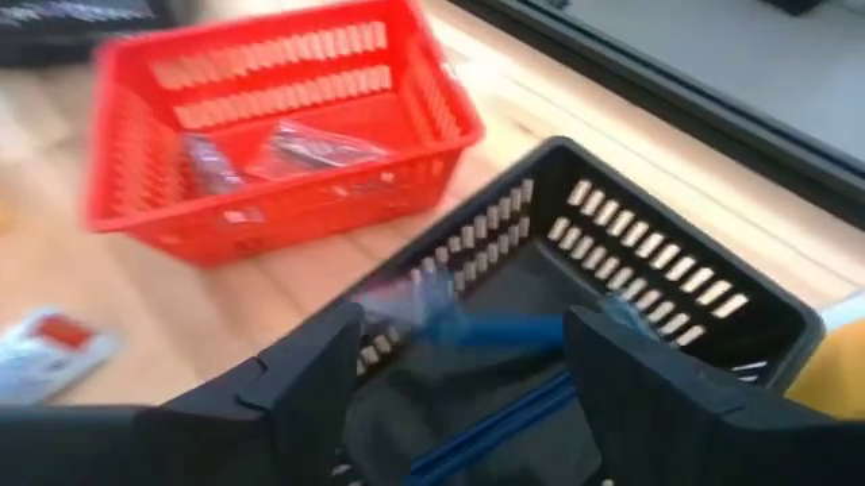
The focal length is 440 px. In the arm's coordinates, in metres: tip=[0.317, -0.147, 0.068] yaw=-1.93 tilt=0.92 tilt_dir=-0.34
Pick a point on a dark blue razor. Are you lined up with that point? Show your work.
Dark blue razor: at (507, 331)
Spot straight below the gripper: (459, 395)
Error right in the picture ≈ 0.020 m
Error up in the picture ≈ 0.024 m
Picture right, in the arm's axes = (cos(yaw), sin(yaw)) = (cos(-1.93), sin(-1.93)) = (-0.352, -0.936)
Picture up, in the arm's axes = (-sin(yaw), cos(yaw)) = (0.936, -0.352)
Move = error right · picture right + error up · picture up = 0.020 · (-0.352, -0.936) + 0.024 · (0.936, -0.352) = (0.015, -0.027) m
Target = tip + move = (0.317, -0.147) + (0.015, -0.027) = (0.332, -0.174) m
Length of the move = √(0.015² + (-0.027)²) = 0.031 m
Lined up (within 0.02 m)? 0.031 ≥ 0.02, so no
